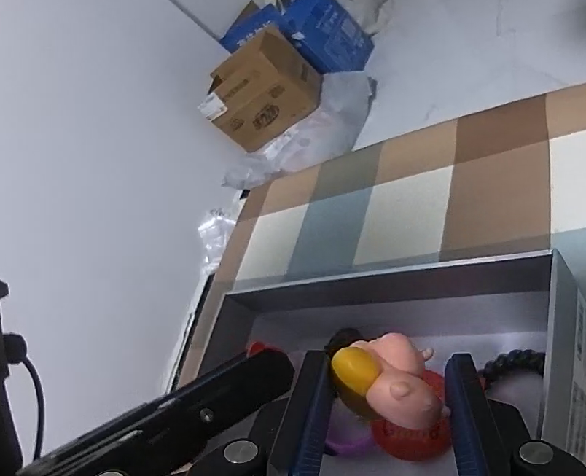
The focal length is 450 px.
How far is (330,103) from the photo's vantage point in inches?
44.83

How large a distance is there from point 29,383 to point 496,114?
1.022 metres

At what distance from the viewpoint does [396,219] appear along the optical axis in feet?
0.893

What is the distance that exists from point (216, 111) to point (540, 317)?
3.667 feet

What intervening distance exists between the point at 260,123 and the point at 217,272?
0.851m

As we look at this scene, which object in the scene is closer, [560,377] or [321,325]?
[560,377]

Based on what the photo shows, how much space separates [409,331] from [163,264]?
1.007 metres

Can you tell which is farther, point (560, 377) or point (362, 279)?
point (362, 279)

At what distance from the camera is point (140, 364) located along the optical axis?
1049 mm

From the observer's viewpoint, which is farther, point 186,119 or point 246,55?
point 186,119

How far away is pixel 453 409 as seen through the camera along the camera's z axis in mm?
93

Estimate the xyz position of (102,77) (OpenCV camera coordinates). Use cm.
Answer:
(-51.9, -41.2, 105.9)

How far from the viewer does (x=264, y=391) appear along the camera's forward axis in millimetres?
154

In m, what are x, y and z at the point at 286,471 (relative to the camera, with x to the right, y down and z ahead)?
(-0.003, 0.040, 0.072)

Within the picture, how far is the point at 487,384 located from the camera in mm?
167

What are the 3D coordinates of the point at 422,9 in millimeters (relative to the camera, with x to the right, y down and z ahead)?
(401, -776, 1332)

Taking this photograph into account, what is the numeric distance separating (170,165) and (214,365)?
102.0 cm

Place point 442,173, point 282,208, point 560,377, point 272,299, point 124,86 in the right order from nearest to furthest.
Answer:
point 560,377 < point 272,299 < point 442,173 < point 282,208 < point 124,86

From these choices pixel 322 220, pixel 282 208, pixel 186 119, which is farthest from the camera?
pixel 186 119

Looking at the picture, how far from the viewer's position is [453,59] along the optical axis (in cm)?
105.7

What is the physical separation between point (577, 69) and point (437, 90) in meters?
0.365

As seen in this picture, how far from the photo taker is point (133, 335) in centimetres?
104.8

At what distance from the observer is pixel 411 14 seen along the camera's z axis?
136.4cm
